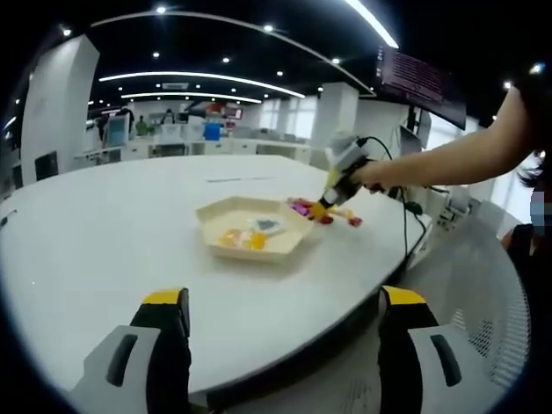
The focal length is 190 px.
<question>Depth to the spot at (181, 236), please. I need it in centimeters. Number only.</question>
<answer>30.6</answer>
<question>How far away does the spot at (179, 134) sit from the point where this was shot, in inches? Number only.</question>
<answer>82.3</answer>
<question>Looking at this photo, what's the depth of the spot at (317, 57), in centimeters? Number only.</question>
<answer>289.4</answer>
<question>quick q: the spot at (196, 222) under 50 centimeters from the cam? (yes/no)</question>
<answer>yes</answer>
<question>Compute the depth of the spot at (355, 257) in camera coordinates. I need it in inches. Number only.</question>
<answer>12.4</answer>
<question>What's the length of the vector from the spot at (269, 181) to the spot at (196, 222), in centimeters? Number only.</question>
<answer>40.2</answer>
